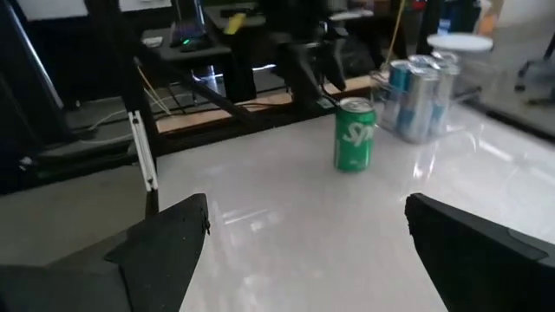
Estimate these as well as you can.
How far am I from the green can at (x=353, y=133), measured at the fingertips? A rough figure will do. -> approx 14 inches
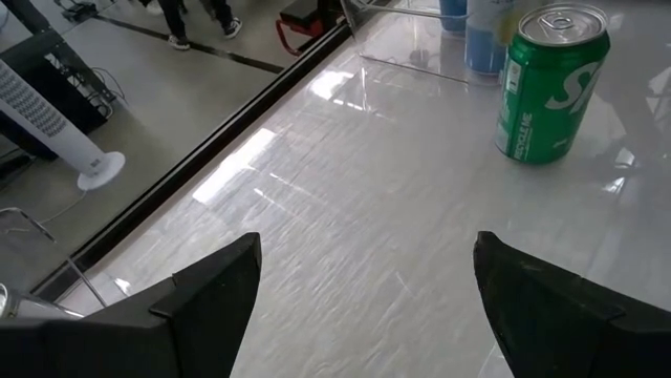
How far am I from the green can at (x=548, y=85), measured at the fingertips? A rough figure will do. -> approx 9 inches
